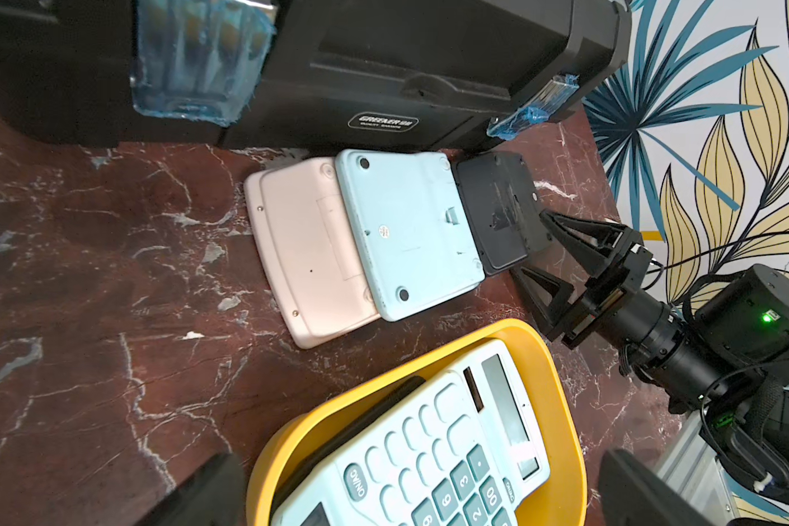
Operator: From the camera's point of view, which way should the gripper move to reach the black calculator at (499, 210), left or right?
Robot: right
Operator: If the goal is to get the shallow yellow-orange plastic storage tray at (560, 444) farther from the photo's vertical midline, should I tap its right or left side?
Robot: left
Operator: To help a person at the camera spot the pale pink calculator at (301, 257), should I tell them it's left or right of the black calculator at (499, 210)?
Robot: left
Operator: Tap the face-up light-blue plastic calculator at (441, 488) on its side farthest from the pale pink calculator at (301, 257). Does it scoot left or right as the camera sees it?
Robot: left
